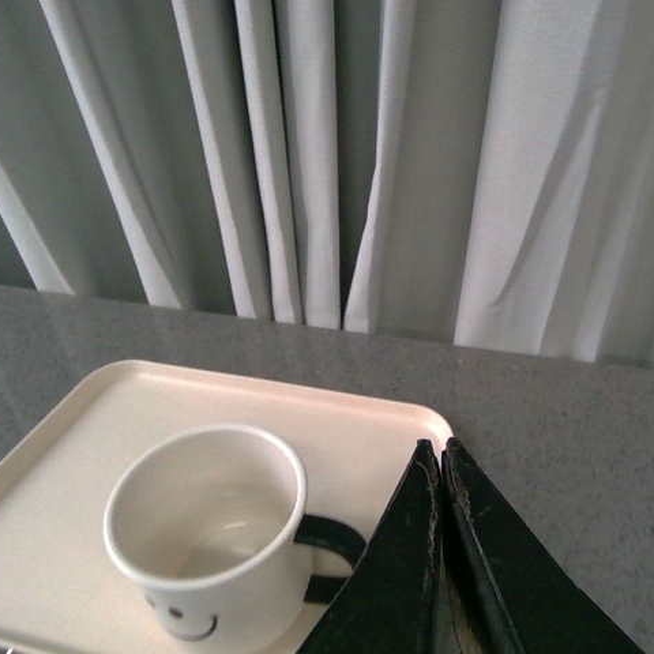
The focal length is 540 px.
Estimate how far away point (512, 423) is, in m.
0.423
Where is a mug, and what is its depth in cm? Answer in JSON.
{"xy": [206, 521], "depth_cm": 32.6}
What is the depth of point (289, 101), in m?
0.400
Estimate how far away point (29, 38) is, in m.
0.445
